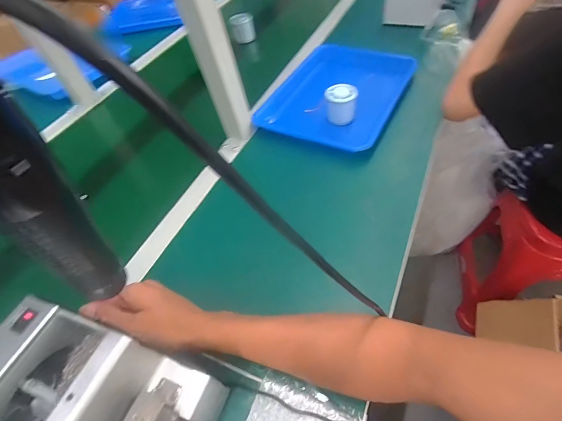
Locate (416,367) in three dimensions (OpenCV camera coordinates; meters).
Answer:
(0.127, 0.147, 0.288)

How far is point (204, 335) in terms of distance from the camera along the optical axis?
36.4 centimetres

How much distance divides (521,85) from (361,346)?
0.660 meters

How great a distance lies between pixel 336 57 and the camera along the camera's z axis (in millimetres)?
756

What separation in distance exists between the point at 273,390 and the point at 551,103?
0.707 m

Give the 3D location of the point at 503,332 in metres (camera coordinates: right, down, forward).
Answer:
(0.610, 0.336, 0.825)

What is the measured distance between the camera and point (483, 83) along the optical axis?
71.7 centimetres

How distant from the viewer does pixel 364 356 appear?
319 millimetres

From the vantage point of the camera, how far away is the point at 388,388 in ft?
1.002

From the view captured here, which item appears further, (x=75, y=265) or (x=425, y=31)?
(x=425, y=31)

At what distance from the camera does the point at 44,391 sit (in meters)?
0.285

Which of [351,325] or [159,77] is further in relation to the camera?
[159,77]

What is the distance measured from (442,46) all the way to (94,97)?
2.823 ft

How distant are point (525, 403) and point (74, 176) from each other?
0.921 m

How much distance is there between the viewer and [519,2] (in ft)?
1.799

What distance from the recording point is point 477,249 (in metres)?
1.020

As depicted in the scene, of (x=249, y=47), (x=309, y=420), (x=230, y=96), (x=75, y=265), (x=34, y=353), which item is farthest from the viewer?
(x=249, y=47)

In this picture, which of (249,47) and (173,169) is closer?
(173,169)

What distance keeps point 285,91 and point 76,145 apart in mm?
520

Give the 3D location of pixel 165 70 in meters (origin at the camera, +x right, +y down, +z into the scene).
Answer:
(-0.287, -0.355, 0.837)

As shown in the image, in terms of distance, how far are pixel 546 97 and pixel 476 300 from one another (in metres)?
0.647

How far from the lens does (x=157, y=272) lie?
1.688 feet

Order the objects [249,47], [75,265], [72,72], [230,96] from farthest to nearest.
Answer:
[249,47] > [72,72] > [230,96] > [75,265]
